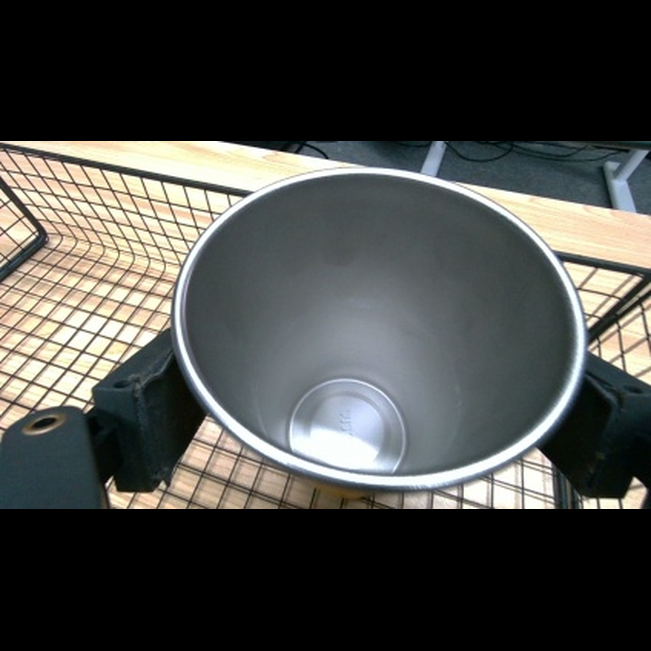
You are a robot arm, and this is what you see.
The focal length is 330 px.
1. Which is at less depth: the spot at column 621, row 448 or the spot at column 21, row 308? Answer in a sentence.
Comparing how far the spot at column 621, row 448 and the spot at column 21, row 308 are from the camera, the nearer is the spot at column 621, row 448.
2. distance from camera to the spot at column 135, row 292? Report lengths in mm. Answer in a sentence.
Looking through the camera, the spot at column 135, row 292 is about 223 mm away.
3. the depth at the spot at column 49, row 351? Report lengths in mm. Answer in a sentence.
The spot at column 49, row 351 appears at a camera distance of 197 mm.
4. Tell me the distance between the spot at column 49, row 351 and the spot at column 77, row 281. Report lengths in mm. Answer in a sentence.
The distance separating the spot at column 49, row 351 and the spot at column 77, row 281 is roughly 55 mm.
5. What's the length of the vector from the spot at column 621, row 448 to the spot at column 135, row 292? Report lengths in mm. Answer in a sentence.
The real-world distance between the spot at column 621, row 448 and the spot at column 135, row 292 is approximately 247 mm.
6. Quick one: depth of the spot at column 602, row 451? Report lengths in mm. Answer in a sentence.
In camera coordinates, the spot at column 602, row 451 has a depth of 64 mm.
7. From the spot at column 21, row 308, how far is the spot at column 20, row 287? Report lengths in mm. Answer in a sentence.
The vector from the spot at column 21, row 308 to the spot at column 20, row 287 has a length of 22 mm.
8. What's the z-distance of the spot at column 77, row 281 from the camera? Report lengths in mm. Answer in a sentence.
In camera coordinates, the spot at column 77, row 281 has a depth of 227 mm.
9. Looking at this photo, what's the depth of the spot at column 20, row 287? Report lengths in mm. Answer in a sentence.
In camera coordinates, the spot at column 20, row 287 has a depth of 226 mm.
